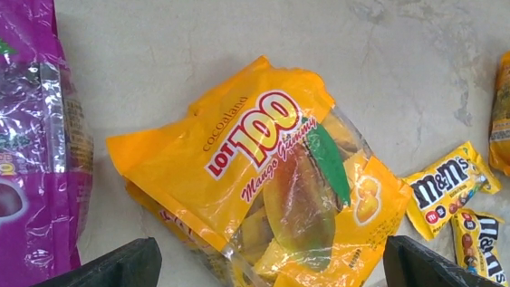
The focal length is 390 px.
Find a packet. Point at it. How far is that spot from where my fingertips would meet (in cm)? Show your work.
Where the fingertips would meet: pixel (272, 245), depth ~ 14.8 cm
Packet: pixel (446, 185), depth ~ 38.2 cm
Forward = object depth - fingertip depth = 38.2 - 14.8 = 23.4 cm
Right of the fingertips ~ 15.8 cm
Down from the fingertips ~ -1.9 cm
Distance = sqrt(forward**2 + right**2 + down**2) = sqrt(23.4**2 + 15.8**2 + (-1.9)**2) = 28.3 cm
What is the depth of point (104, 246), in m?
0.237
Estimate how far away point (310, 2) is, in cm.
33.9
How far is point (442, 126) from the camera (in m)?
0.421
